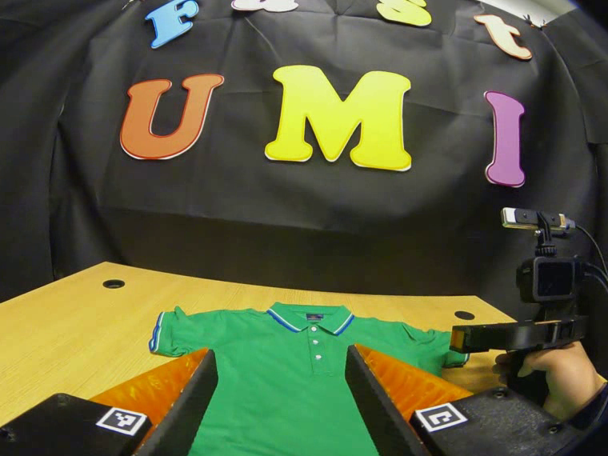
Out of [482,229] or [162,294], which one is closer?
[162,294]

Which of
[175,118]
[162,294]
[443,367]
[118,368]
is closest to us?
[118,368]

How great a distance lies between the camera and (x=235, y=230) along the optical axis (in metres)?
0.578

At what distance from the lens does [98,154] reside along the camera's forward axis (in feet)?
1.705

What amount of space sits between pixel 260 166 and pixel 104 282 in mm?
488

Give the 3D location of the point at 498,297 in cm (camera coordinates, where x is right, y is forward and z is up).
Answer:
(60.5, 59.4, -23.8)

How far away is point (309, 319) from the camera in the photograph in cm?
45.2

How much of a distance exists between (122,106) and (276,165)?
518mm

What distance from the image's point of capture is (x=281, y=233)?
0.581m

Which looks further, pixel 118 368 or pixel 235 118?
pixel 235 118

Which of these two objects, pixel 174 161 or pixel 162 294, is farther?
pixel 174 161

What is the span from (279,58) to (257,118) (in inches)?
8.46

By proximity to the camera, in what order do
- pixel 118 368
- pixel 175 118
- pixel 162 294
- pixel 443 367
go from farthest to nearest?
pixel 175 118 > pixel 162 294 > pixel 443 367 > pixel 118 368

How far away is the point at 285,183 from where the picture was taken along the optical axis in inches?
22.56

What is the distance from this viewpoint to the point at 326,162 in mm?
571

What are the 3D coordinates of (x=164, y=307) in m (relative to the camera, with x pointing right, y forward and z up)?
(-0.269, 0.424, -0.177)

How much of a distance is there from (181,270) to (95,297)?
244mm

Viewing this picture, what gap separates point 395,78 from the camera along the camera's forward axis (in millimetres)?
521

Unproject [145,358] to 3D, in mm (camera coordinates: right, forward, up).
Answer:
(-227, 275, -219)

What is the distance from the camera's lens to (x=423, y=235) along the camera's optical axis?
1.906ft

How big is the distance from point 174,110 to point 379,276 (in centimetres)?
72.1

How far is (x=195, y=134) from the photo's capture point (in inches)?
22.10

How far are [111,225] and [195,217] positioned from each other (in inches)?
10.53
